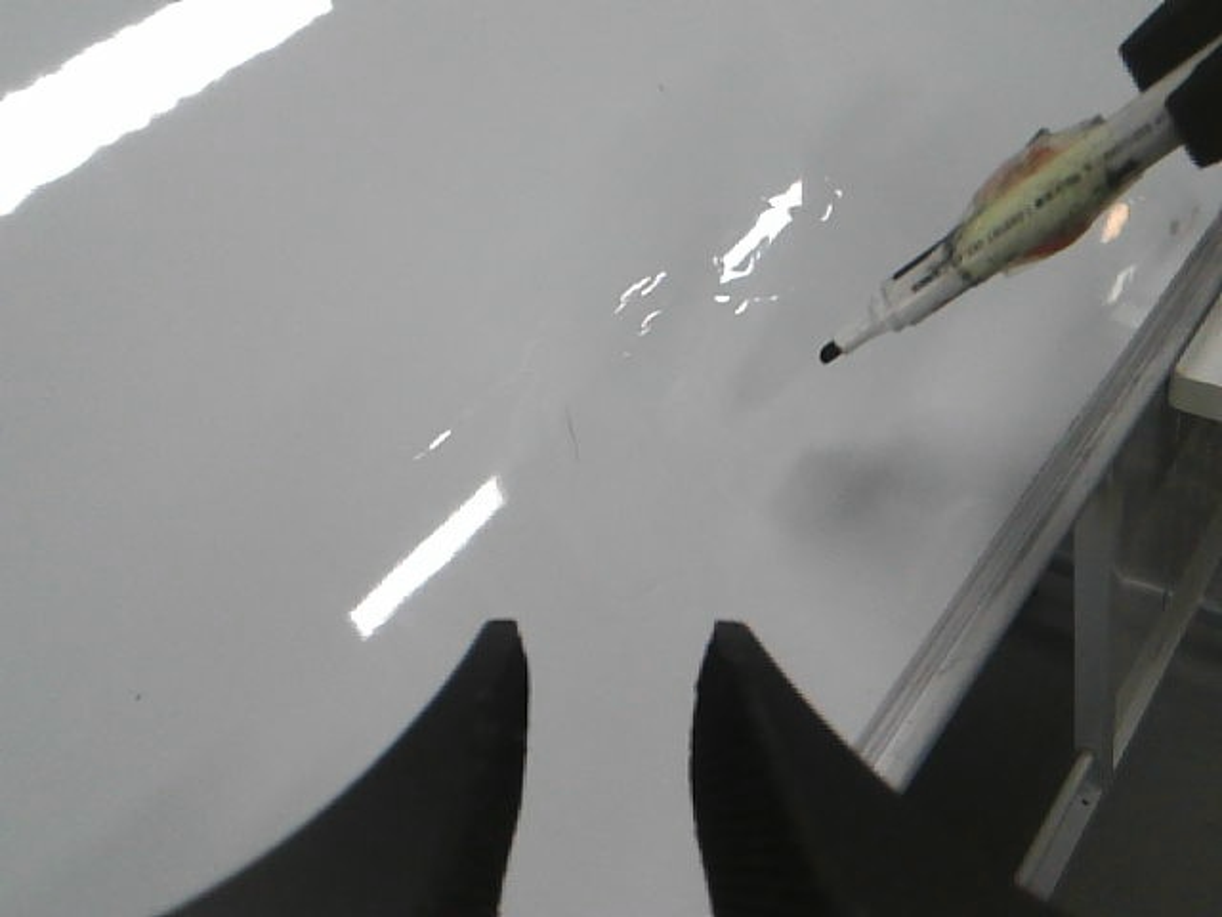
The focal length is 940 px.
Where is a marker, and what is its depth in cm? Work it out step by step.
Position in the image: (1045, 195)
Opposite edges: (997, 173), (1065, 247)
Size in pixels = sqrt((1065 - 997)**2 + (247 - 173)**2) = 100 px
True size ~ 2.6 cm
Depth = focal length * true size / size in pixels = 940 * 2.6 / 100 = 24.4 cm
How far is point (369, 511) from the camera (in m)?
0.235
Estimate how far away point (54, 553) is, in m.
0.205
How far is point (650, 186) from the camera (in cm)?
29.2
